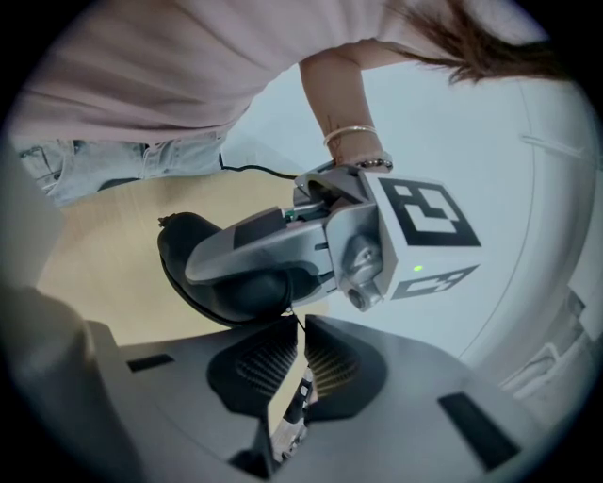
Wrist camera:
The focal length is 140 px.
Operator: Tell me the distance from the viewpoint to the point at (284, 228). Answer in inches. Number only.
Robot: 3.1
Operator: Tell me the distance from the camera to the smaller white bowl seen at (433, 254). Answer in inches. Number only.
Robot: can't see any smaller white bowl
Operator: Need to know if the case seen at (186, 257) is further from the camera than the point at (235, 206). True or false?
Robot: false
